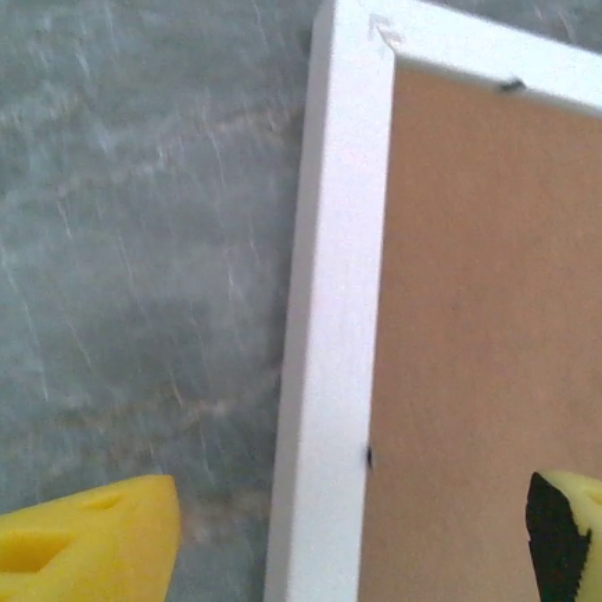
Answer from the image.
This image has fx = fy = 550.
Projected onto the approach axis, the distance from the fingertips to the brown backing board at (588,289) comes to 9.3 centimeters.
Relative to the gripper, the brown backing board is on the right.
